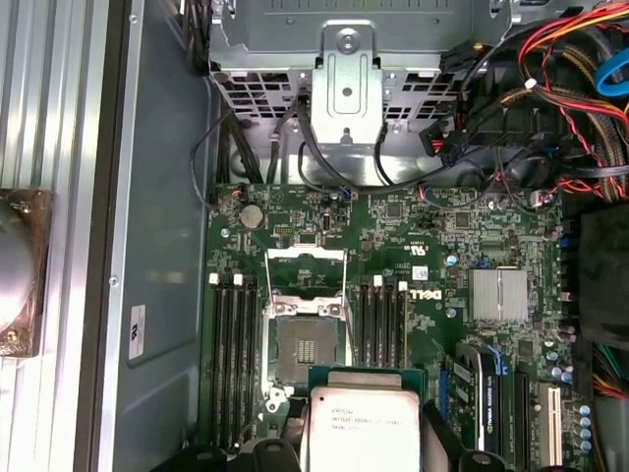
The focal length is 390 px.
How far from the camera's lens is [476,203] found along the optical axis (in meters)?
0.33

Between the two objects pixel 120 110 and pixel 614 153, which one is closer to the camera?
pixel 120 110

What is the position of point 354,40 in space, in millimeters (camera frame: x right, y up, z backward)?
(28, 138, -264)

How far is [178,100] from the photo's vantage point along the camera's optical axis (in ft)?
0.89

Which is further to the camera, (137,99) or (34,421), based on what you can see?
(34,421)

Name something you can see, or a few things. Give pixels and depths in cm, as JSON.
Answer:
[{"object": "motherboard", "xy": [393, 247], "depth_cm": 33.3}, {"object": "cpu cover", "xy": [307, 254], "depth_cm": 33.6}]

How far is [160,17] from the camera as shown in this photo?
0.23 metres

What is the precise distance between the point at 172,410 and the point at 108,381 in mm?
115

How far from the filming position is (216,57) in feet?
0.89

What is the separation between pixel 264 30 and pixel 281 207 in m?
0.14

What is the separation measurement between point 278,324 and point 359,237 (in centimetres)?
10.0

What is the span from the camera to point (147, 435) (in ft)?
0.81

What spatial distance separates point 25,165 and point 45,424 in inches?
9.91

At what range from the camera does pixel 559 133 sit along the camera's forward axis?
26.1 cm

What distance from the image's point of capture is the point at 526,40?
230 millimetres

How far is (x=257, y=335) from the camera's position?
1.090 feet

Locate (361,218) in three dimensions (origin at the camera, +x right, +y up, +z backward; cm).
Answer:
(4.2, 2.1, -33.6)

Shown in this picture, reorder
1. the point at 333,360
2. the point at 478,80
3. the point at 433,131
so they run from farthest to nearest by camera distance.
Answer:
the point at 333,360
the point at 433,131
the point at 478,80
